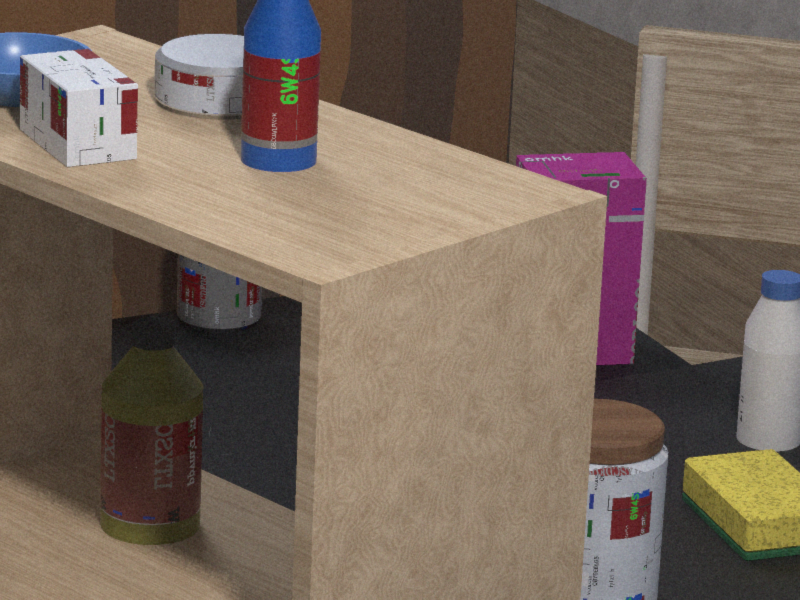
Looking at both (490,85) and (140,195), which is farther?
(490,85)

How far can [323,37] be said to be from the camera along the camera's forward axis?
9.386ft

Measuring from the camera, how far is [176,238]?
2031 mm

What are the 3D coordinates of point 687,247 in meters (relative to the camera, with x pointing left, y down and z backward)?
(-0.483, -0.088, -5.794)

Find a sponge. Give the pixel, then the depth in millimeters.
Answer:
[747,501], 2394 millimeters

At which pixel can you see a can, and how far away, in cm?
(201,76), 221.6 cm

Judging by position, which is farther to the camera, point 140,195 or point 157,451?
point 157,451

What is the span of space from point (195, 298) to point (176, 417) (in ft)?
1.437

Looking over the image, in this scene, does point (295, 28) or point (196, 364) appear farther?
point (196, 364)

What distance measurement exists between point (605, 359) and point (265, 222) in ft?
2.342

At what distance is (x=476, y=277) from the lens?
204.8cm

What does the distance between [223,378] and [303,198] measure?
58.4cm

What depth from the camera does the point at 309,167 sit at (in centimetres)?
214.5

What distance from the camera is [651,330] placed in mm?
5422

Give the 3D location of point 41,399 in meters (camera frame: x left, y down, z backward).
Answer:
(0.256, 0.071, -2.459)

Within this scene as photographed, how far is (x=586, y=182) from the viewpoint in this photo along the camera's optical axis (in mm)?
2655

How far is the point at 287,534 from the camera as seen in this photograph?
7.731ft

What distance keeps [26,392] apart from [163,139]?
12.99 inches

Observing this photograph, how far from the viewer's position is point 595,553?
88.68 inches
